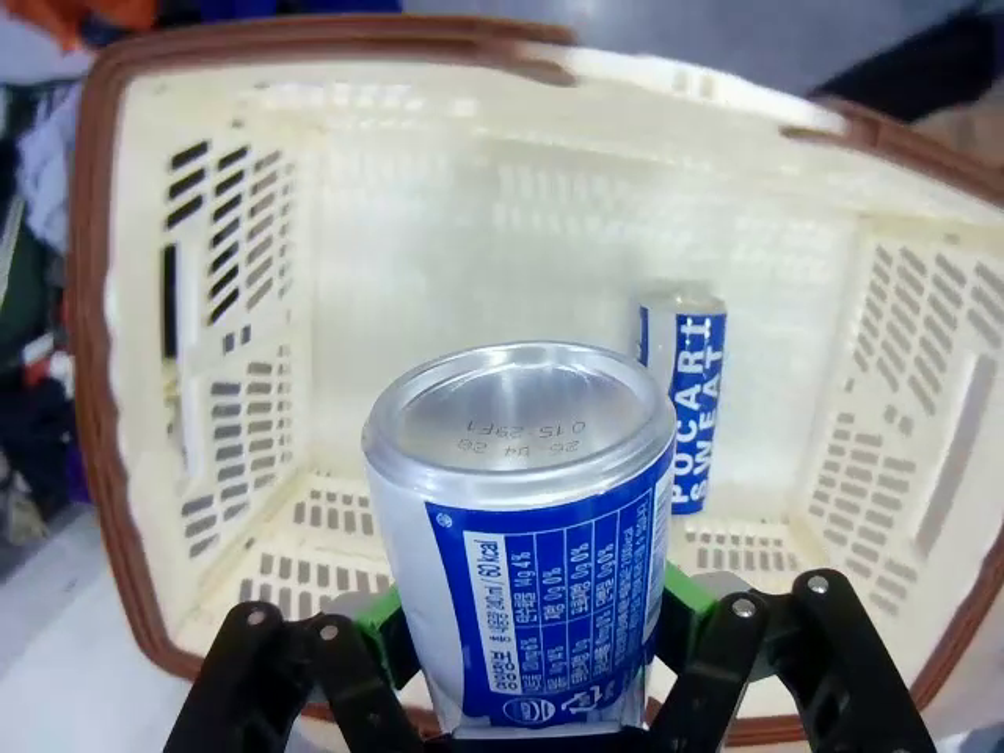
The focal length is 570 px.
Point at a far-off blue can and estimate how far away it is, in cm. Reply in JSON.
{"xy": [681, 320], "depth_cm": 30.1}
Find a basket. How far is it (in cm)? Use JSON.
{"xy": [322, 204], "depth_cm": 33.6}
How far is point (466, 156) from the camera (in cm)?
32.4
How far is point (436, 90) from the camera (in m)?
0.185
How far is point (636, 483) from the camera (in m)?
0.083
